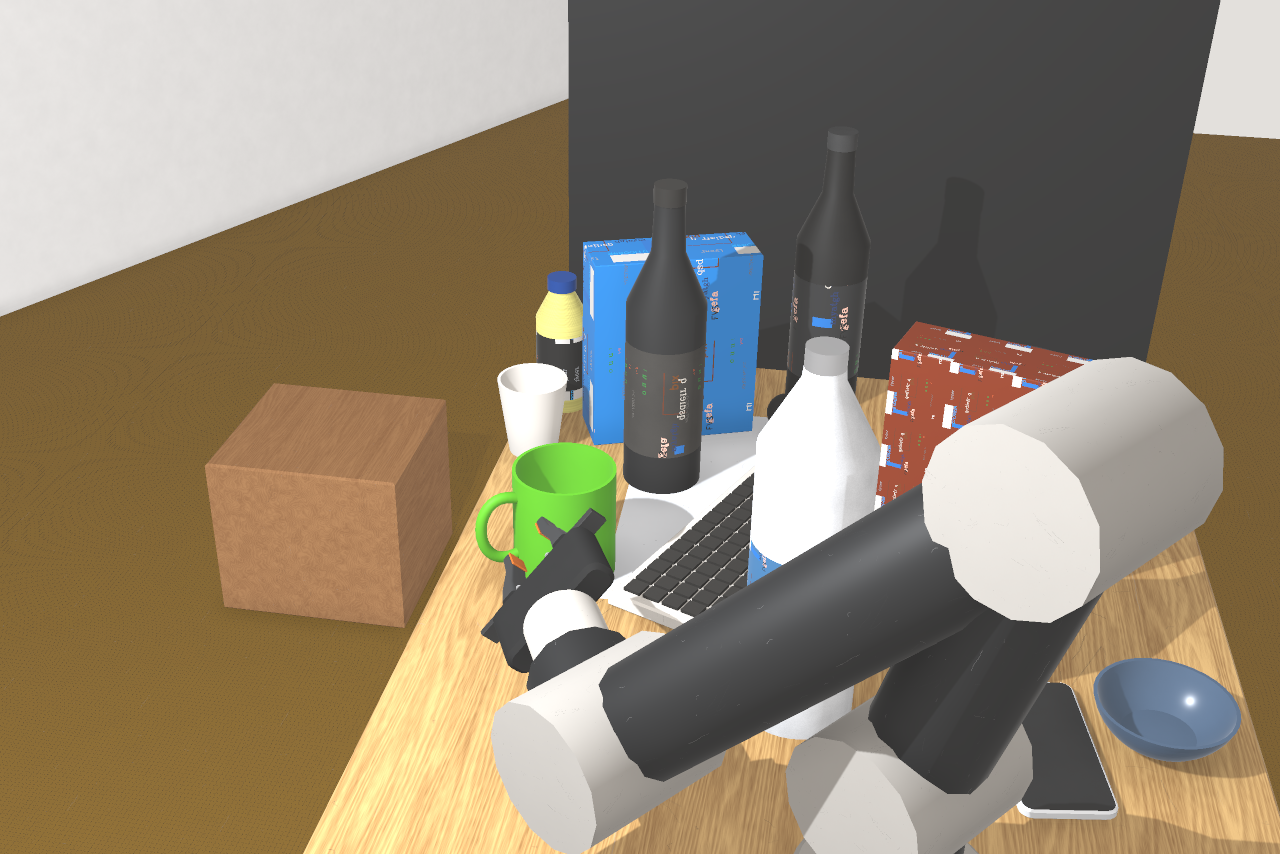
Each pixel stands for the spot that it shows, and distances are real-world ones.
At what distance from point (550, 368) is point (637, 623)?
0.344 meters

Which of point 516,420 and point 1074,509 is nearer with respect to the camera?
point 1074,509

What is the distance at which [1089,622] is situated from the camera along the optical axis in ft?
4.160

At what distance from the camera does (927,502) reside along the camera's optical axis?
75.4cm

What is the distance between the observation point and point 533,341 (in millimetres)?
3851

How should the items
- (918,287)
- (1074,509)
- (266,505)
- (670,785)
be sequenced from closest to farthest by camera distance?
(1074,509) → (670,785) → (918,287) → (266,505)

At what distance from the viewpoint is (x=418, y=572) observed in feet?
9.235

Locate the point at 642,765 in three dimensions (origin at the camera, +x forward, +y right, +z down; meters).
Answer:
(0.899, 0.002, 0.205)

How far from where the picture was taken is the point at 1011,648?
777 mm

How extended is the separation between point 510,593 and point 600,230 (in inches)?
29.85

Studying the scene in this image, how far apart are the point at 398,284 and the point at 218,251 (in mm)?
597

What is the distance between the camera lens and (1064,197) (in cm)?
167.7

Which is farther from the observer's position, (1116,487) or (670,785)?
(670,785)

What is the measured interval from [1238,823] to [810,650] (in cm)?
44.7

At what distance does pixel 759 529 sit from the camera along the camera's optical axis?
1.067 meters

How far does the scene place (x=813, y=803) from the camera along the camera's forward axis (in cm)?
90.4

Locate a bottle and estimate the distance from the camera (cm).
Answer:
(831, 263), 150.0 cm

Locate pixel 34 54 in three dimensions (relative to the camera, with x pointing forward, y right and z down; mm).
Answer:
(3779, -1543, -949)

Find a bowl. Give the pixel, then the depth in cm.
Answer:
[1165, 709], 116.0 cm
